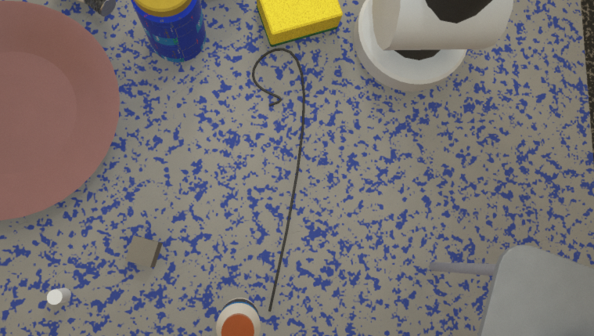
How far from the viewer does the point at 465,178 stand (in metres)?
0.613

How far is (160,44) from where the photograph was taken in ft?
1.801

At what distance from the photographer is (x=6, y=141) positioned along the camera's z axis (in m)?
0.561

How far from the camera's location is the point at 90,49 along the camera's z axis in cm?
57.3

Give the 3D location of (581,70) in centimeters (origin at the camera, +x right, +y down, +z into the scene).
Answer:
(37.9, -12.9, 65.5)

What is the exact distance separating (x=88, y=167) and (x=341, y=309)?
1.075ft

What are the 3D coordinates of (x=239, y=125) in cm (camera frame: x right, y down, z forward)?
(-7.0, -5.1, 59.6)

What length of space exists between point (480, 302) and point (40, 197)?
517 millimetres

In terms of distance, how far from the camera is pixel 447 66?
59.9 centimetres

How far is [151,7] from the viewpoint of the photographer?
1.559 feet

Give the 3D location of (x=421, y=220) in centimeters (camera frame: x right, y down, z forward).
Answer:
(15.1, 6.4, 59.8)

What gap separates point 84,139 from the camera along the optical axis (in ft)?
1.853

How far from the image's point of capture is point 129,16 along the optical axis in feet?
1.988

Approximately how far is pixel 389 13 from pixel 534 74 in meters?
0.256

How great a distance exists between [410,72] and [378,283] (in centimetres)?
25.3

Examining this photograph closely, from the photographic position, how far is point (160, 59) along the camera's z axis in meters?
0.600
